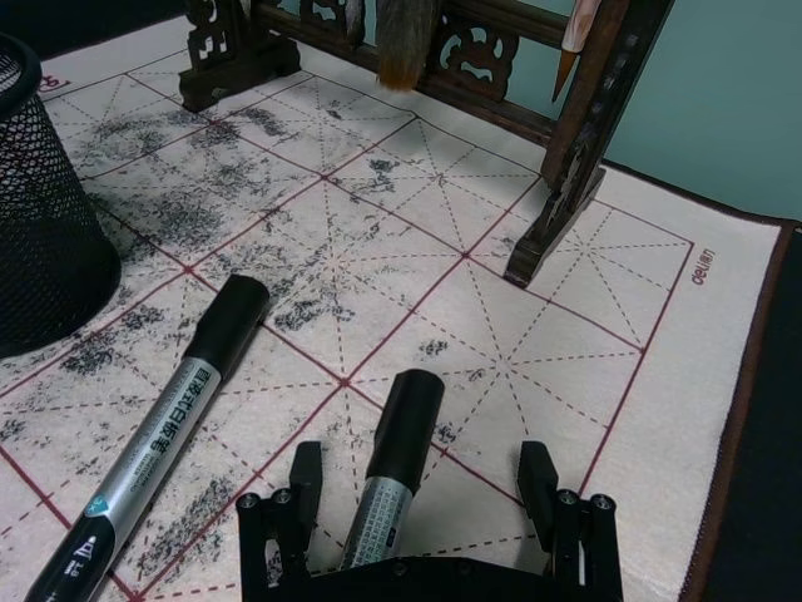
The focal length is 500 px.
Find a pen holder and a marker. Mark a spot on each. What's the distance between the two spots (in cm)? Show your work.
Pen holder: pixel (59, 262), depth ≈ 19.4 cm
Marker: pixel (70, 577), depth ≈ 14.0 cm
Gap in the image plane ≈ 10.3 cm
Depth gap = 19.4 − 14.0 = 5.4 cm
Distance = √(gap in the image plane² + depth gap²) = √(10.3² + 5.4²) = 11.6 cm
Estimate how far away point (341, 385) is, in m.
0.205
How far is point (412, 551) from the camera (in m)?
0.166
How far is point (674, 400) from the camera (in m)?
0.212
